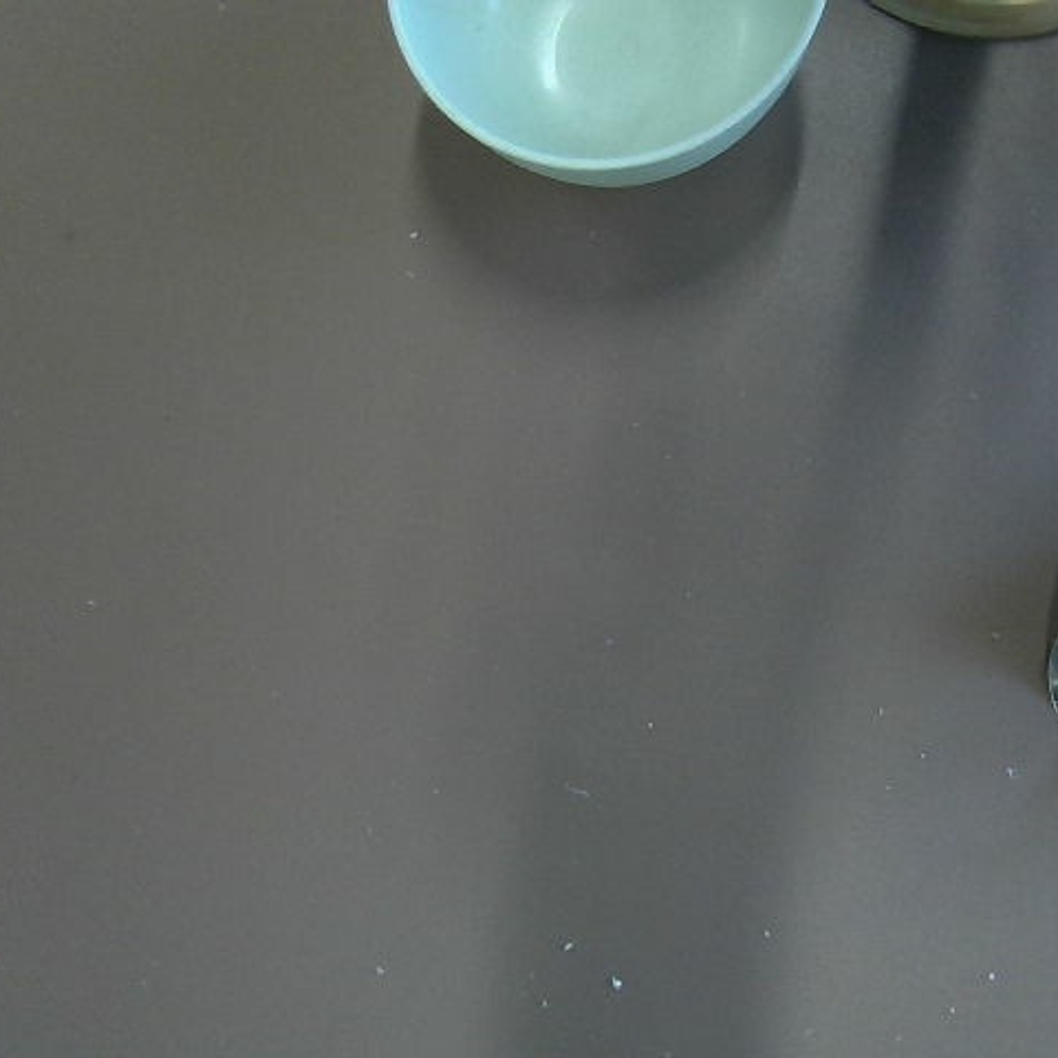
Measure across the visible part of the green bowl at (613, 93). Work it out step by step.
Physical size ~ 10.6 cm
Edges: (426, 92), (781, 92)
Size in the image = 781 - 426 = 355 px
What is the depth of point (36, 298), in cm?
37.3
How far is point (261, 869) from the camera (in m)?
0.347
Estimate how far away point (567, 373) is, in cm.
35.1
